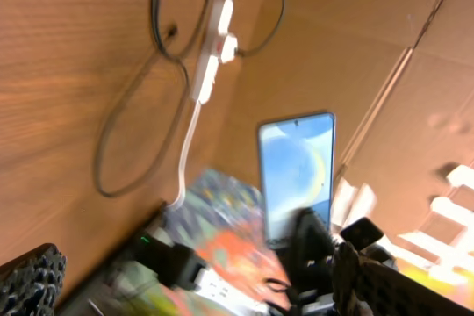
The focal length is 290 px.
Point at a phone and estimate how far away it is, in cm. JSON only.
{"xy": [295, 140], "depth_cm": 27.4}
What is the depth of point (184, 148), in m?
0.74
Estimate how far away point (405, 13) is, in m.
0.78
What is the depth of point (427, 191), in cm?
91.1
